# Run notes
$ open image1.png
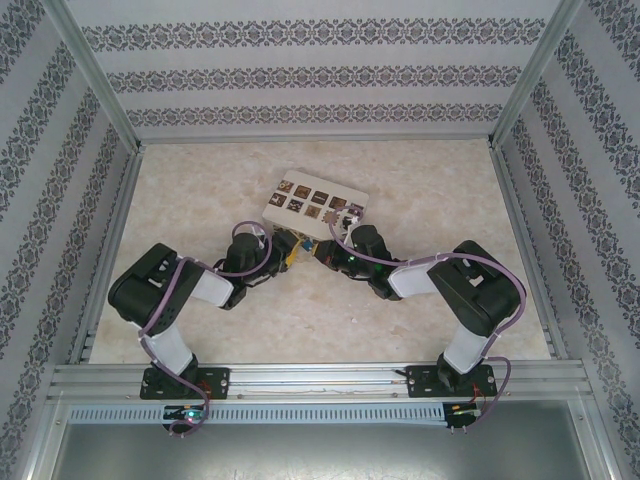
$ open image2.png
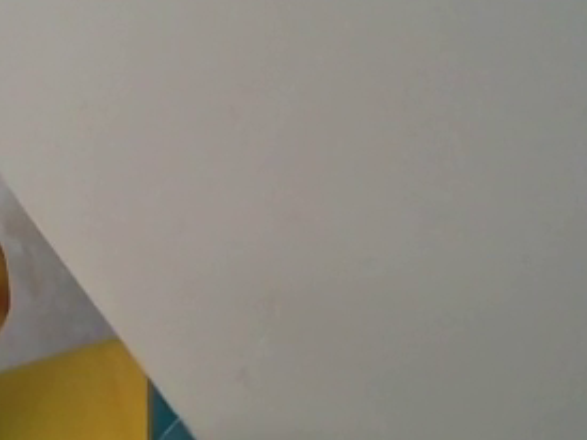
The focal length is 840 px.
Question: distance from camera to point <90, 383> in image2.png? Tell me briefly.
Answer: Estimated at 150 millimetres.

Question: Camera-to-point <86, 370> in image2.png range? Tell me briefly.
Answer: Somewhere near 152 millimetres.

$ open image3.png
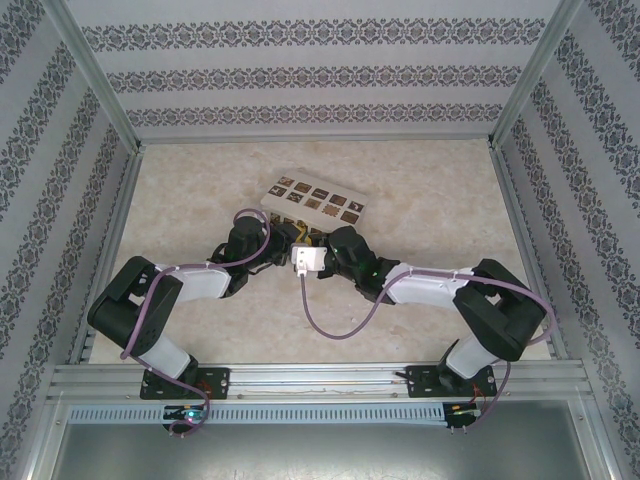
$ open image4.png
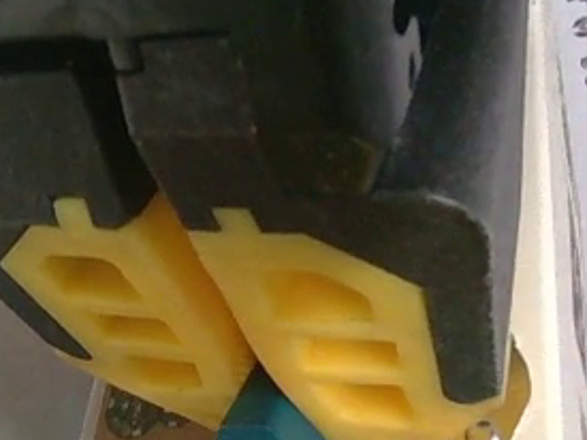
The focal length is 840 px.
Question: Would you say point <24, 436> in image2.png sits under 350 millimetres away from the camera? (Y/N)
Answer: Y.

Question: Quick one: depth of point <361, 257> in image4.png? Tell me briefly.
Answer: Depth: 70 millimetres.

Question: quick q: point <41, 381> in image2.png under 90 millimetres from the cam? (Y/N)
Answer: N.

